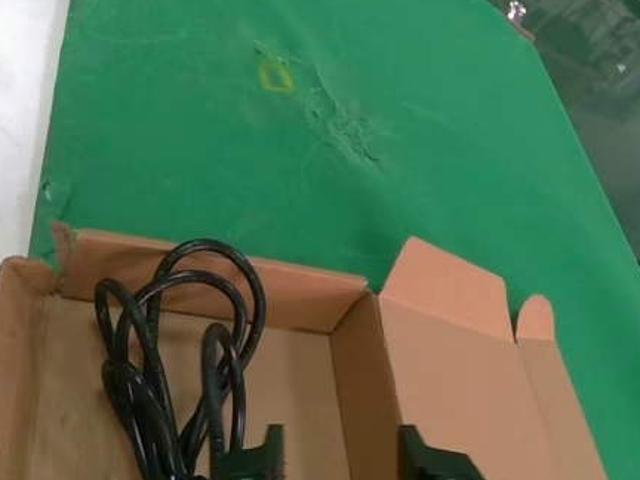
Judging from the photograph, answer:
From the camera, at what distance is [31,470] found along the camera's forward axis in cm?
26.5

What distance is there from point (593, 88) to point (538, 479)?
3023mm

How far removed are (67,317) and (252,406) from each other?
11.6 centimetres

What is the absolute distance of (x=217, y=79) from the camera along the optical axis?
471mm

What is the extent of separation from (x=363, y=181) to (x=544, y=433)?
0.24 meters

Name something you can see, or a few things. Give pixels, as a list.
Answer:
- cord (177,378)

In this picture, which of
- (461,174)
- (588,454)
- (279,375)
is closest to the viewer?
(279,375)

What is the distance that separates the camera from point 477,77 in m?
0.68

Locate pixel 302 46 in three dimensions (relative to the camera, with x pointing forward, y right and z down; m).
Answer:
(0.549, -0.016, -0.184)

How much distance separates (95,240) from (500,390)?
0.30 metres

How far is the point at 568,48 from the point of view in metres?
3.12

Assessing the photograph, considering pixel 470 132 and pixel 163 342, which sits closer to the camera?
pixel 163 342

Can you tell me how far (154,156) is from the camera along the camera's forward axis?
400 mm

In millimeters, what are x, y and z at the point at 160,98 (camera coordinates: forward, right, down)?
(431, -120, -106)

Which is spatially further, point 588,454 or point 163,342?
point 588,454

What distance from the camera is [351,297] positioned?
1.192 ft

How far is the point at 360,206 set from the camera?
0.47m

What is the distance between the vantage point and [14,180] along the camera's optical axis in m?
0.35
